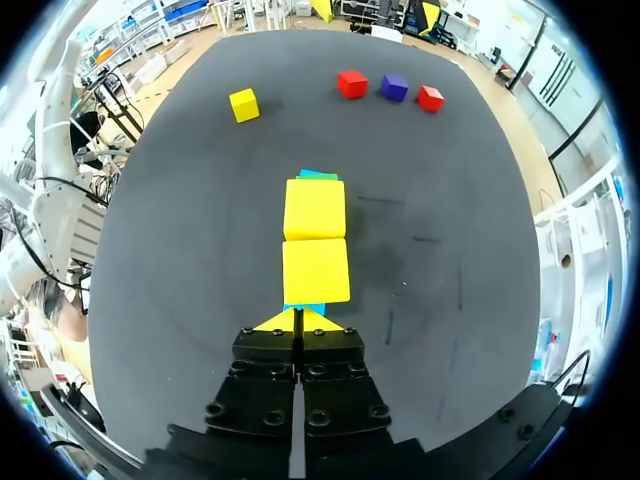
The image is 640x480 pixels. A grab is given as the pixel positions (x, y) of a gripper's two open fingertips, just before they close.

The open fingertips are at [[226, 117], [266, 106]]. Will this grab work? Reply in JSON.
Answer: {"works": true}

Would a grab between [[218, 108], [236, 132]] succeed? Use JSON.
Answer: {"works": false, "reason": "slips"}

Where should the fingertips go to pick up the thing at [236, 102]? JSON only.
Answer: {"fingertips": [[227, 116], [264, 103]]}

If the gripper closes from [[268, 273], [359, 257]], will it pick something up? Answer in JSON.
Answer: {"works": true}

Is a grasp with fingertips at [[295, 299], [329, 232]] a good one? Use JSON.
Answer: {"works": false, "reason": "finger_hits_object"}

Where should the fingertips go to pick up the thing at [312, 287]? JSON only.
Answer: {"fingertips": [[272, 250], [355, 249]]}

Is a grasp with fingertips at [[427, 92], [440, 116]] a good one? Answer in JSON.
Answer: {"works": true}

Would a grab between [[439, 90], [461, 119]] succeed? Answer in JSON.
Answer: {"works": false, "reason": "misses"}

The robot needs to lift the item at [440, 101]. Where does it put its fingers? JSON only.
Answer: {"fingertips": [[408, 94], [445, 106]]}

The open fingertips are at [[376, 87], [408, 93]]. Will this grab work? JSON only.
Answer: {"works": true}

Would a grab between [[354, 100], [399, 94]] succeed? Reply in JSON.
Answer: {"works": false, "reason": "finger_hits_object"}

